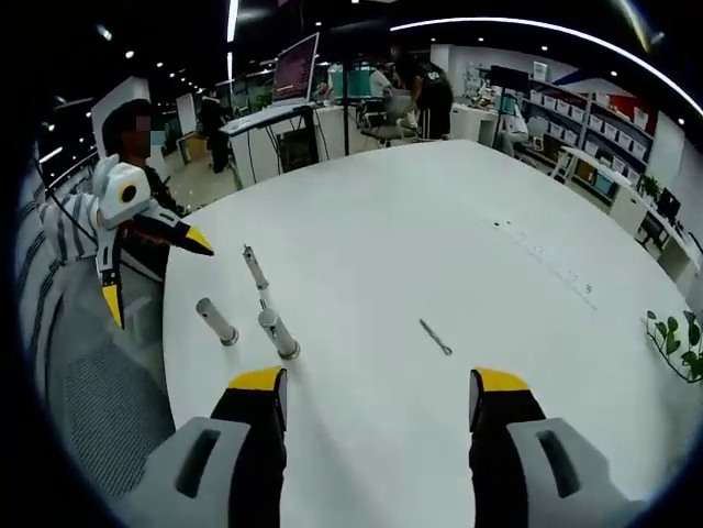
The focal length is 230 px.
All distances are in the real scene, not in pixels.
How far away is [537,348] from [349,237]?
312 millimetres

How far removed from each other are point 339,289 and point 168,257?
0.377 meters

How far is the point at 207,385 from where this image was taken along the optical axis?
0.191 metres

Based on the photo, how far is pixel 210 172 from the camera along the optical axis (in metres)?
3.019

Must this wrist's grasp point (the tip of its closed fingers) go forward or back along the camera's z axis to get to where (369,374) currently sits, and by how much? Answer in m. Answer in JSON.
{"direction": "forward", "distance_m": 0.086}

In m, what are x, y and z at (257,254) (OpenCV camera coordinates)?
(-0.172, -0.024, 0.341)

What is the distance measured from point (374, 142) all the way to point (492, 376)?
257.1 cm

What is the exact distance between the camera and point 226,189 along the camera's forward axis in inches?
92.74

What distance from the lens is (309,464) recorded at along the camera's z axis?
14.6 centimetres

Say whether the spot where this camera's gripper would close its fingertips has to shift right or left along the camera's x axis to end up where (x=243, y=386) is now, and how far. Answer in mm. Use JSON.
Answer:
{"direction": "left", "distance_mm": 56}

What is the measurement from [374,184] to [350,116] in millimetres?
1853

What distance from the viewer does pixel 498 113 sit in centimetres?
254.8

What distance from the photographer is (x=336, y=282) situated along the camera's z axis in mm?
298

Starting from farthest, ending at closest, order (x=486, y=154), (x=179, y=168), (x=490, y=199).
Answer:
(x=179, y=168), (x=486, y=154), (x=490, y=199)

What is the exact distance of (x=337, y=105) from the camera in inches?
71.34

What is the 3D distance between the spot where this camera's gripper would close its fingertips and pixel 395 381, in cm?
9.6

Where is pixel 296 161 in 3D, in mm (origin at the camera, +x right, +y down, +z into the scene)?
(-733, -1136, 2185)

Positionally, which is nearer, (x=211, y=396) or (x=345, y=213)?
(x=211, y=396)

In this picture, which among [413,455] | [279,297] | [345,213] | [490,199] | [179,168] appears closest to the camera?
[413,455]

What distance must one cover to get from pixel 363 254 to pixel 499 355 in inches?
8.82

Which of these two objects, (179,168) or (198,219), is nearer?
(198,219)

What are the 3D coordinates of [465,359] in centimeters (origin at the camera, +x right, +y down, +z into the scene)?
(10.4, 9.4, 21.7)

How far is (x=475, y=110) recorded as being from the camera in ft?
8.174

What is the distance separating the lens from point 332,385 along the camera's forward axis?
0.668 ft

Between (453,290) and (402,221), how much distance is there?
16.2 cm

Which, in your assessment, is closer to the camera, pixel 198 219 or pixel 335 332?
pixel 335 332

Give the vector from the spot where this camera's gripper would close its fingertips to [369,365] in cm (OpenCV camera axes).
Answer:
(0.0, 3.4, 9.3)
